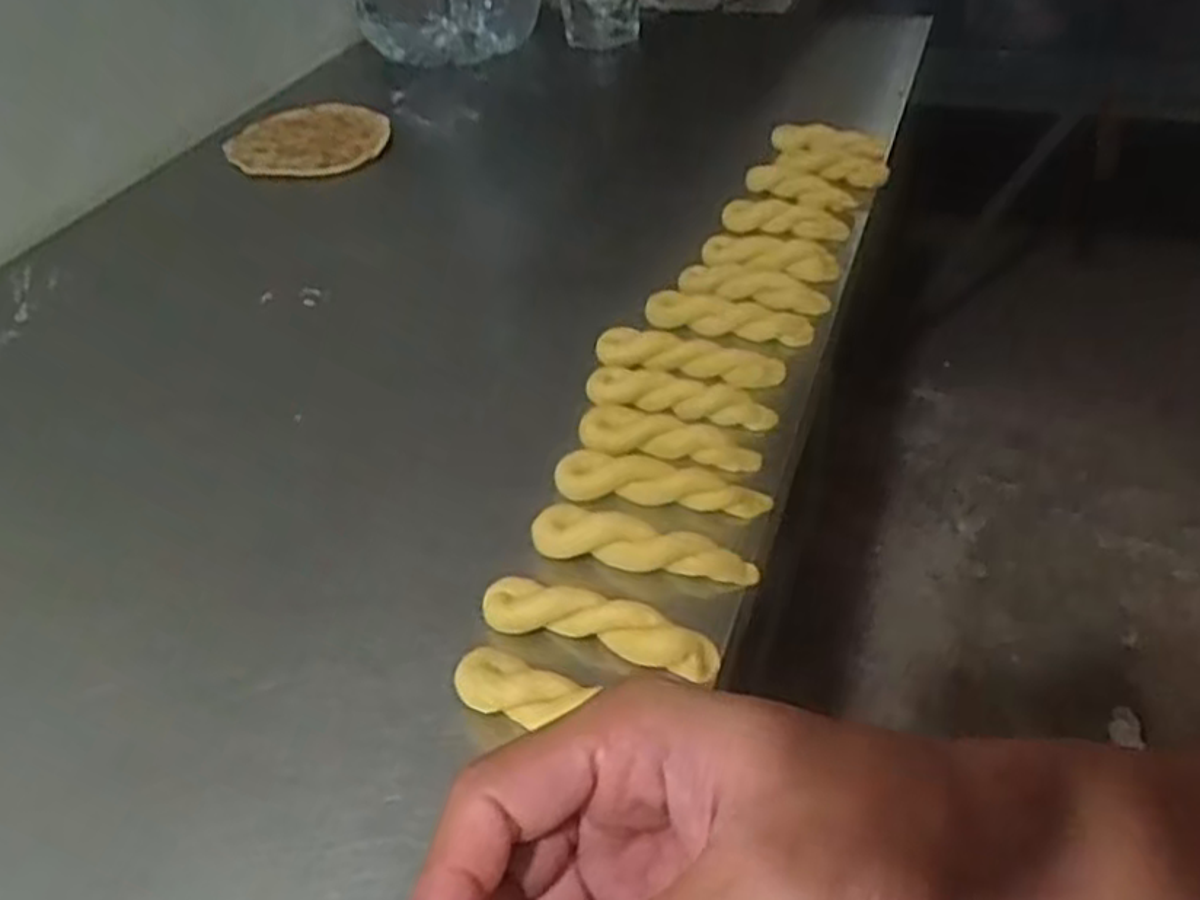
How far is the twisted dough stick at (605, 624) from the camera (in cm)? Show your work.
Endpoints: (483, 597), (721, 658)
Physical span ~ 10.2 cm
Span in pixels = sqrt((721 - 483)**2 + (658 - 597)**2) = 246 px
Focal length ~ 970 px
Depth = focal length * physical span / span in pixels = 970 * 10.2 / 246 = 40.2 cm
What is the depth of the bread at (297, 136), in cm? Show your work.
Endpoints: (225, 158), (392, 128)
Physical span ~ 14.2 cm
Span in pixels = sqrt((392 - 225)**2 + (158 - 128)**2) = 170 px
Depth = focal length * physical span / span in pixels = 970 * 14.2 / 170 = 81.0 cm
